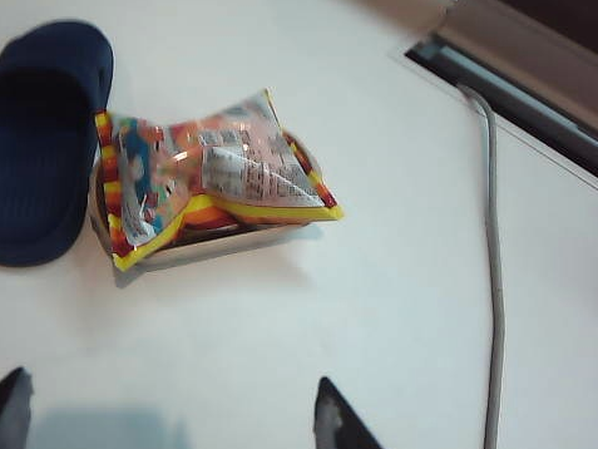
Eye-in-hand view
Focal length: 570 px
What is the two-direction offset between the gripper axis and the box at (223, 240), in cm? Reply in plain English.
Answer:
Move the gripper 0.3 centimetres right and 19.6 centimetres down.
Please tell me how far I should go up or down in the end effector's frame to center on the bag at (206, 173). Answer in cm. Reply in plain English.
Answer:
You'd move 14.1 centimetres down.
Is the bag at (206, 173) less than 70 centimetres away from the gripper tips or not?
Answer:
Yes.
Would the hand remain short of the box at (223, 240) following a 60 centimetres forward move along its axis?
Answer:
No.
